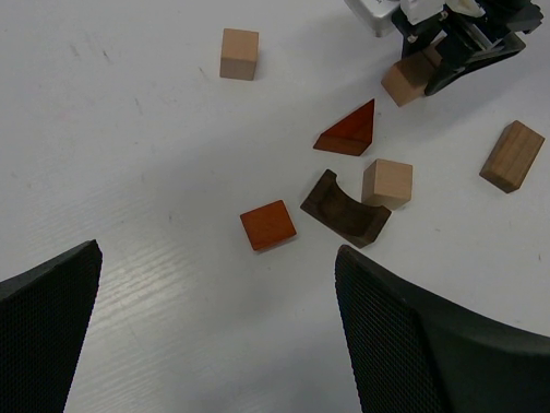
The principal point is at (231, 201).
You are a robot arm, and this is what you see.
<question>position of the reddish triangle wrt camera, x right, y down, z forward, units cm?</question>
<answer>9.3, -5.1, 34.1</answer>
